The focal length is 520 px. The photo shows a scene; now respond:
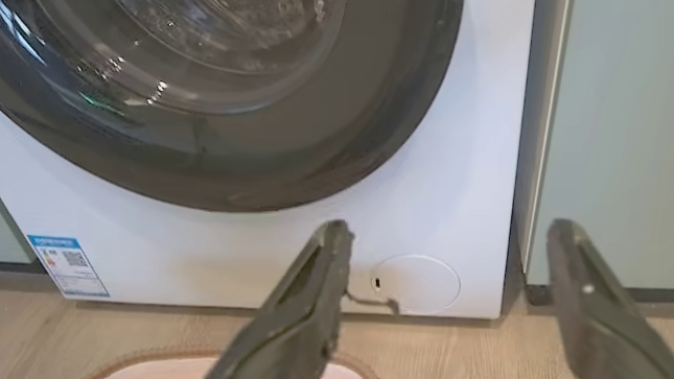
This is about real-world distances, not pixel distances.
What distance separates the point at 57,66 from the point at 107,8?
7.4 centimetres

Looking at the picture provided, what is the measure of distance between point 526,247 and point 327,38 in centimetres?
34.9

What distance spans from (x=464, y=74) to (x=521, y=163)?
0.446 ft

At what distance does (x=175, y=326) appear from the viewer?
776 mm

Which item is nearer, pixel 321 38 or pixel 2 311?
pixel 321 38

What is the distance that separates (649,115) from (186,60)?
47.1cm

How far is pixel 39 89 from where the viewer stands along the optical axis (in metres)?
0.549

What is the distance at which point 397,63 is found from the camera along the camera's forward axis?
0.430 metres

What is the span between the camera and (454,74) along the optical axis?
466mm

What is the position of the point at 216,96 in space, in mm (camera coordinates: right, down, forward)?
(-118, -94, 539)

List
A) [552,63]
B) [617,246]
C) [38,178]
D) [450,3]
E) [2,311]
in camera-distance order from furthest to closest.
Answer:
[2,311] → [38,178] → [617,246] → [552,63] → [450,3]

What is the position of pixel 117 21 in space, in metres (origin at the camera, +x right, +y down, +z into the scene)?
(-0.212, -0.165, 0.537)

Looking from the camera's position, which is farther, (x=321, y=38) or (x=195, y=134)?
(x=195, y=134)

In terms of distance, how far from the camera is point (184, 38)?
0.533m

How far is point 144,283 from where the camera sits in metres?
0.748

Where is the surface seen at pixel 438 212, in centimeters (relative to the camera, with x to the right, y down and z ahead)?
(11.2, 2.6, 57.3)

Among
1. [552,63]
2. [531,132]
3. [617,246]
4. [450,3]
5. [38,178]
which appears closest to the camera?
[450,3]

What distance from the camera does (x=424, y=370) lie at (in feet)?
2.173

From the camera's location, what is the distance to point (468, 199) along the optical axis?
0.555m

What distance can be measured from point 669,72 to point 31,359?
85.2cm

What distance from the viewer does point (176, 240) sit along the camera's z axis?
2.227 feet

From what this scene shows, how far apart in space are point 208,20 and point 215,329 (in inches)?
17.00

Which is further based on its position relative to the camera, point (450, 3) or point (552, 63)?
point (552, 63)
